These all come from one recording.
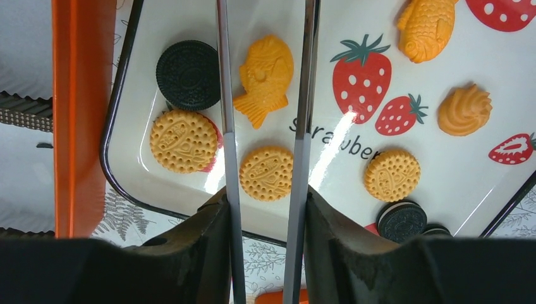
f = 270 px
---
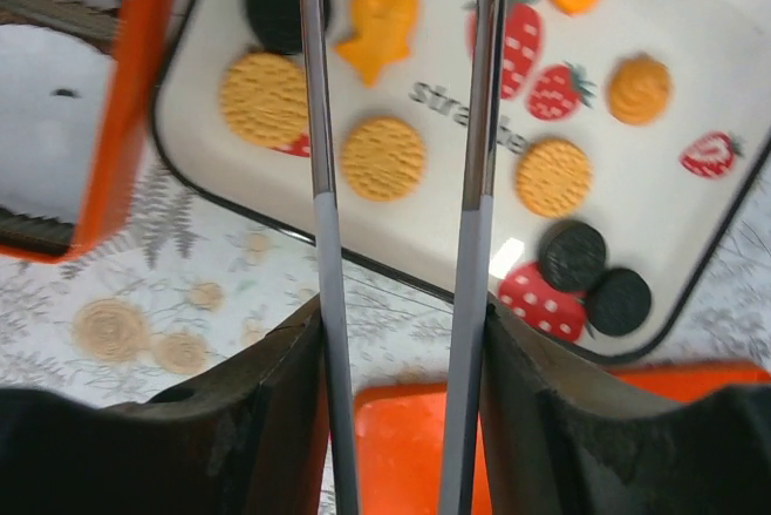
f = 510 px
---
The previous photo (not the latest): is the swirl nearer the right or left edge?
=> right
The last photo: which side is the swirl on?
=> right
